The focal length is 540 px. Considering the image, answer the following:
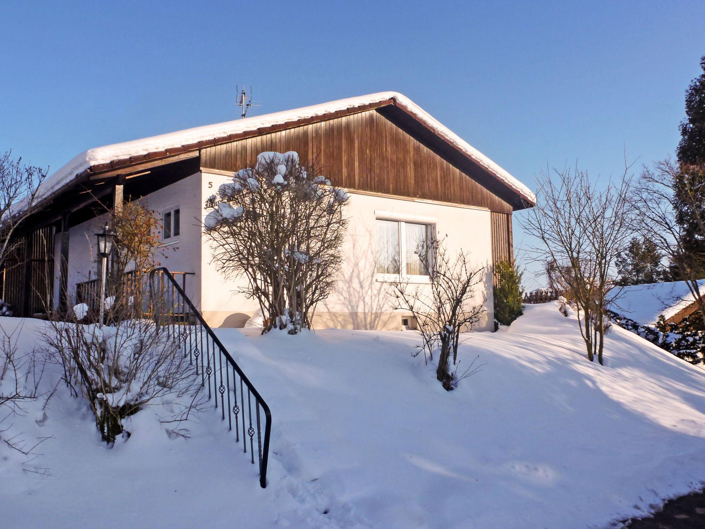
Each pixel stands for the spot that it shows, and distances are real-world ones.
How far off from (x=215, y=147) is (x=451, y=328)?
5718mm

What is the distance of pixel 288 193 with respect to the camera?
7.66 metres

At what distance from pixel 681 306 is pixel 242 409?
19423mm

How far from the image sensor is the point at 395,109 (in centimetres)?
1323

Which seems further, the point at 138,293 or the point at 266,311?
the point at 266,311

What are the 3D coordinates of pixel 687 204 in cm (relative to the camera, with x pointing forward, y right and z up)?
(1686, 1051, 189)

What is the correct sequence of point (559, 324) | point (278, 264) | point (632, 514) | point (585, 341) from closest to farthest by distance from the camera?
point (632, 514)
point (278, 264)
point (585, 341)
point (559, 324)

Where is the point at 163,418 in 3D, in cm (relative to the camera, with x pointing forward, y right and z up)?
(515, -181, -148)

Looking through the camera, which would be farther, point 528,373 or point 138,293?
point 528,373

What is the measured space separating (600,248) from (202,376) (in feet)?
24.8

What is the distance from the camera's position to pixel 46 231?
14180mm

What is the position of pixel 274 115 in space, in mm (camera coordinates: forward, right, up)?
(10805, -1559, 2984)

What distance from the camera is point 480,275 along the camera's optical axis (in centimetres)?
1407

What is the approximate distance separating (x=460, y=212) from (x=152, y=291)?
9400 millimetres

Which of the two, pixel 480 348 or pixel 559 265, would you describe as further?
pixel 559 265

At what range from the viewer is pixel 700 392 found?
9.40 m

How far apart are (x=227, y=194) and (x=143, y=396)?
3439 millimetres

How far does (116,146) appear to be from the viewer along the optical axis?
8.70 m

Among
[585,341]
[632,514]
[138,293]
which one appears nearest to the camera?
[632,514]

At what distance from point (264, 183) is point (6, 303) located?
32.7ft

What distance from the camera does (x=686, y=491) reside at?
540 cm

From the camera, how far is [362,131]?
1263 cm

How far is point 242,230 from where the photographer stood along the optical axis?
752 centimetres
